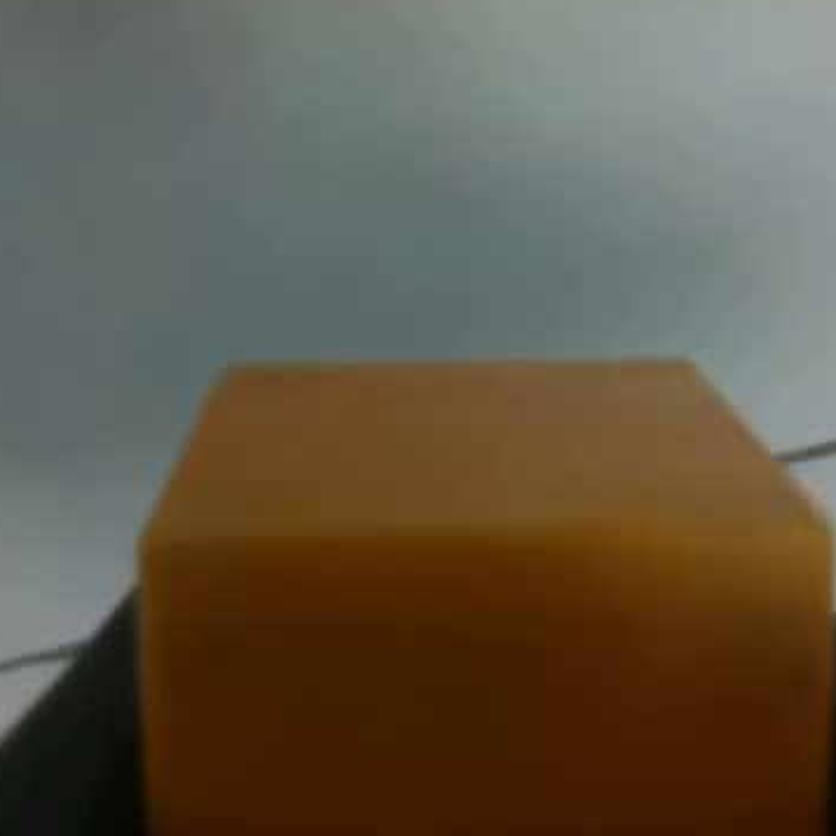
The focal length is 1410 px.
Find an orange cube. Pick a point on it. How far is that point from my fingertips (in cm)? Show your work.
Where the fingertips would meet: at (445, 645), depth ≈ 12.0 cm
Orange cube: at (492, 600), depth ≈ 8.9 cm
Ahead = object depth − fingertip depth = 8.9 − 12.0 = -3.1 cm
Right of the fingertips ≈ 0.2 cm
Down from the fingertips ≈ -1.1 cm
Straight-line distance = √(ahead² + right² + down²) = √((-3.1)² + 0.2² + (-1.1)²) = 3.3 cm
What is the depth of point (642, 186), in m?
0.176
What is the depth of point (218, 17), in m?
0.150
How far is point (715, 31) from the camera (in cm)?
16.3
